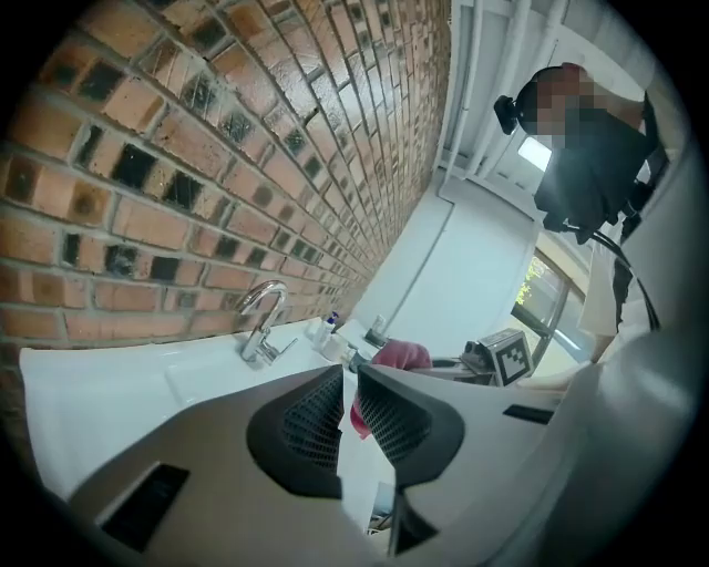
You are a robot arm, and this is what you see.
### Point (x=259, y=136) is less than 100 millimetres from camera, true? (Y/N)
N

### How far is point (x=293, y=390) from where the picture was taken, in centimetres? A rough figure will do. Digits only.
7

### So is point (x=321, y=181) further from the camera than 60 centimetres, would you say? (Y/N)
N

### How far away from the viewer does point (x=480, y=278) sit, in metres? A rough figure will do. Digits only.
1.46

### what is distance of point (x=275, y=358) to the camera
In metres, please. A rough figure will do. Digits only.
0.39

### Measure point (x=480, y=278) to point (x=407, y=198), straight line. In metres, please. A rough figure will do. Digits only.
1.12

